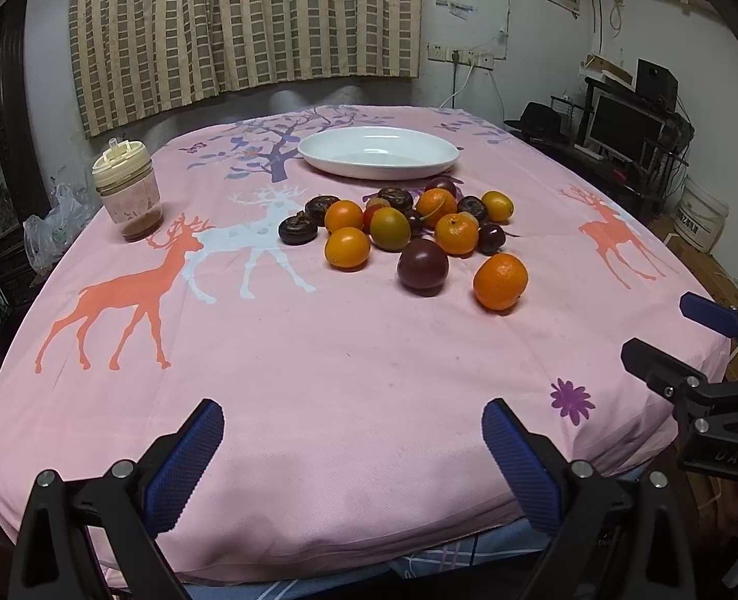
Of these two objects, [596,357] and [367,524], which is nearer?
[367,524]

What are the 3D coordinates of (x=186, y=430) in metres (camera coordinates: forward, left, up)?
(0.079, 0.056, -0.040)

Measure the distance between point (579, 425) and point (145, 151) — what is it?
508 mm

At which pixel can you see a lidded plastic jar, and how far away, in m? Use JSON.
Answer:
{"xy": [125, 188], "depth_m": 0.281}

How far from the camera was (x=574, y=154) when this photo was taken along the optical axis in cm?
99.0

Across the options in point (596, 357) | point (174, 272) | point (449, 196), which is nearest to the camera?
point (596, 357)

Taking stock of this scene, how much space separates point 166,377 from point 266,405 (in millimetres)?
85

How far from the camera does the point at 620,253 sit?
0.320 metres

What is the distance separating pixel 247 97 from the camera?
104.1 cm

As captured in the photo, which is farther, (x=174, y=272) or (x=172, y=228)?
(x=172, y=228)

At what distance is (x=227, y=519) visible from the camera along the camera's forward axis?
0.121 meters

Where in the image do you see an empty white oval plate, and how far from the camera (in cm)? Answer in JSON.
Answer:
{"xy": [335, 162], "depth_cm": 38.8}

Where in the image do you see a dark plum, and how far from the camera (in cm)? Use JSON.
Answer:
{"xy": [422, 271], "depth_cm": 24.2}

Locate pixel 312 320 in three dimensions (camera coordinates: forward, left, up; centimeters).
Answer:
(23.2, 4.2, -1.5)

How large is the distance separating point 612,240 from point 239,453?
484 millimetres

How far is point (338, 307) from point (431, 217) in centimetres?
14.7

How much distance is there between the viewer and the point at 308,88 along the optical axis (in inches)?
42.98

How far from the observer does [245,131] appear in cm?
65.6

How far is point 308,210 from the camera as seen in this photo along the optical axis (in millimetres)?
332

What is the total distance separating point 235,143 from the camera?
594 mm
